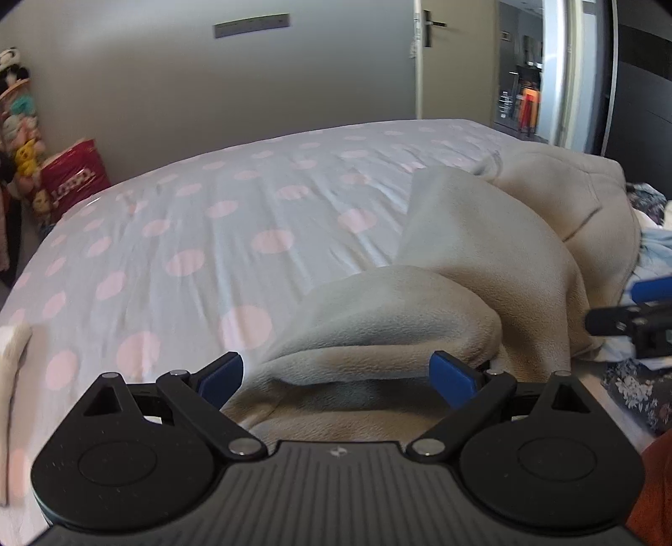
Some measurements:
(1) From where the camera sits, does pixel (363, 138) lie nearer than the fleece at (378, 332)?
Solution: No
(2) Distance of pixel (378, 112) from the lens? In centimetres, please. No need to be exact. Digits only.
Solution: 169
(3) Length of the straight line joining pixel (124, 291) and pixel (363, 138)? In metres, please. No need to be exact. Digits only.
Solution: 0.79
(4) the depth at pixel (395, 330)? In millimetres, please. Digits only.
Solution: 176
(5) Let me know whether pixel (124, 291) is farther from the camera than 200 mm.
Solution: Yes
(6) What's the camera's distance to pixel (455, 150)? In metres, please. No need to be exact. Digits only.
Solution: 0.80
